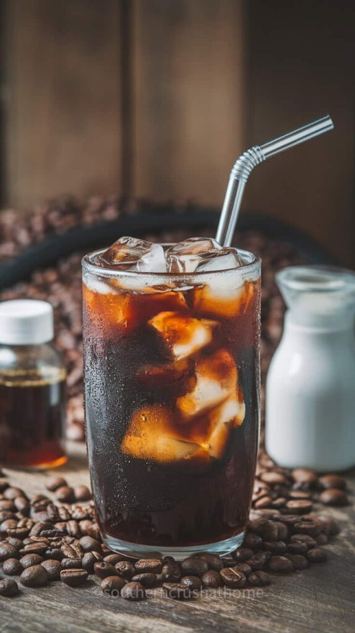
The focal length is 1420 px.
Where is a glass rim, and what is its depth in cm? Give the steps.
Position in the image: (167, 274)
Endpoints: (83, 267), (260, 264)
Size in the image = sqrt((260 - 83)^2 + (267 - 264)^2) = 177 px
True size: about 8.0 cm
Distance = focal length * true size / size in the image = 1420 * 8.0 / 177 = 64.2 cm
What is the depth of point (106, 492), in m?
0.66
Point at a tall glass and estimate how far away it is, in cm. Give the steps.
Position in the image: (171, 404)
Endpoints: (171, 275), (171, 554)
Size in the image = 554 - 275 = 279 px
True size: about 12.6 cm
Distance = focal length * true size / size in the image = 1420 * 12.6 / 279 = 64.1 cm
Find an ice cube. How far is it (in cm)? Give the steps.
Position in the image: (159, 438)
Endpoints: (130, 424), (208, 459)
Size in the image = sqrt((208 - 130)^2 + (459 - 424)^2) = 85 px
True size: about 3.8 cm
Distance = focal length * true size / size in the image = 1420 * 3.8 / 85 = 63.5 cm
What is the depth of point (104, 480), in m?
0.66
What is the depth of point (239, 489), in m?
0.66
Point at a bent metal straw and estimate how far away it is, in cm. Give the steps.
Position in the image: (248, 166)
Endpoints: (216, 238), (327, 114)
Size in the image = sqrt((327 - 216)^2 + (238 - 114)^2) = 166 px
True size: about 7.8 cm
Distance = focal length * true size / size in the image = 1420 * 7.8 / 166 = 66.7 cm
